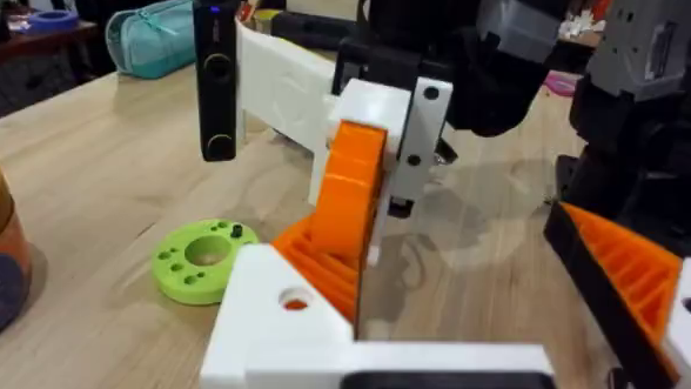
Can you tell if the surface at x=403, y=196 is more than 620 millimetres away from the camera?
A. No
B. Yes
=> A. No
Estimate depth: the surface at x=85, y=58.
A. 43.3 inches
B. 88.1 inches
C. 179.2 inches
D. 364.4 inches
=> B. 88.1 inches
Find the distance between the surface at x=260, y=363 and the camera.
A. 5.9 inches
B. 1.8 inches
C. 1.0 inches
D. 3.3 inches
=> D. 3.3 inches
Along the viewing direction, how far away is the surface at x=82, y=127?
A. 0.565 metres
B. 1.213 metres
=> A. 0.565 metres
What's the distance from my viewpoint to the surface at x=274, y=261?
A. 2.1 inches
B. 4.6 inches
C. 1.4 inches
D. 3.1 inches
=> B. 4.6 inches
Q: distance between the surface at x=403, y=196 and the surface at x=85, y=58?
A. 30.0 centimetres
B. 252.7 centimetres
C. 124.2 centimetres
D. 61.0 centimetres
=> B. 252.7 centimetres
